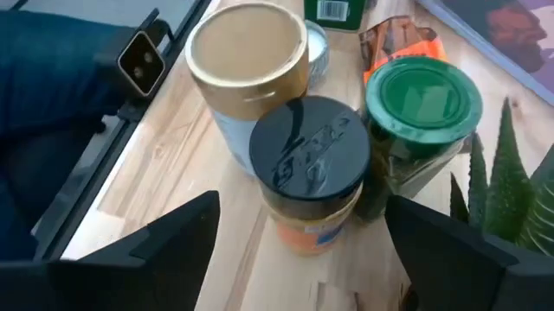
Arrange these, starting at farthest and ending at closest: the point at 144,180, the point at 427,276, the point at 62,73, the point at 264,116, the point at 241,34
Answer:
the point at 62,73
the point at 144,180
the point at 241,34
the point at 264,116
the point at 427,276

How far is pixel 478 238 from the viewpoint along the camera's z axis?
0.232ft

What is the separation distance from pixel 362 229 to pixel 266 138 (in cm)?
12.1

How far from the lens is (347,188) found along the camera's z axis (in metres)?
0.10

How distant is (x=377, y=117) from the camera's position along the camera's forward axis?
0.11m

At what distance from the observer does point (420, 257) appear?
8.5 centimetres

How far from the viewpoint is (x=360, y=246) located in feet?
0.62

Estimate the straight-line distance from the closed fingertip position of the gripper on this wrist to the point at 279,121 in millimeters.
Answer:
34

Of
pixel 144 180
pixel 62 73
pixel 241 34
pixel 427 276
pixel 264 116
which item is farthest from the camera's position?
pixel 62 73

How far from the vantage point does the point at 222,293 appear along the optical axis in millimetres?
184

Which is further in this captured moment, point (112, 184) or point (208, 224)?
point (112, 184)

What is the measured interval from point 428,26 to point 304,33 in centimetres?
21.4

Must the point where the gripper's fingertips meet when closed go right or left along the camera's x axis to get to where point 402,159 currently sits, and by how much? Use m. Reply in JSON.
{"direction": "right", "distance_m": 0.043}

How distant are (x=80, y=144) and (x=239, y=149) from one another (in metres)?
0.61

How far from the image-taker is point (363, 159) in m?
0.10

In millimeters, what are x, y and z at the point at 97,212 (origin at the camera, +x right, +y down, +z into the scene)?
(-142, 44, 218)

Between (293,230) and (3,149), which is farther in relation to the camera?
(3,149)

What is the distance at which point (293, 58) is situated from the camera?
0.418 ft

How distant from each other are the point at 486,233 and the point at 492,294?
1.8 cm

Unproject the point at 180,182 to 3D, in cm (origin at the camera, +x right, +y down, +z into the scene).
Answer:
(-7.8, 2.1, 22.3)

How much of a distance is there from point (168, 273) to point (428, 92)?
11.6 cm

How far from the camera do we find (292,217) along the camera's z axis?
0.373 feet

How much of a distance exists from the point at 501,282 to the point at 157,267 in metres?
0.07

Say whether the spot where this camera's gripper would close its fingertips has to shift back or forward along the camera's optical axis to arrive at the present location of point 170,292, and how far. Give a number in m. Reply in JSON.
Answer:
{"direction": "back", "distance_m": 0.041}

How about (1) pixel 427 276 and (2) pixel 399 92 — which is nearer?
(1) pixel 427 276

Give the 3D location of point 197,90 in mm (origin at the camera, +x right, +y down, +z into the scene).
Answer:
(-76, -63, 265)

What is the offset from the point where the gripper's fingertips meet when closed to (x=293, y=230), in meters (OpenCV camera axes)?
(-0.004, 0.016, 0.024)
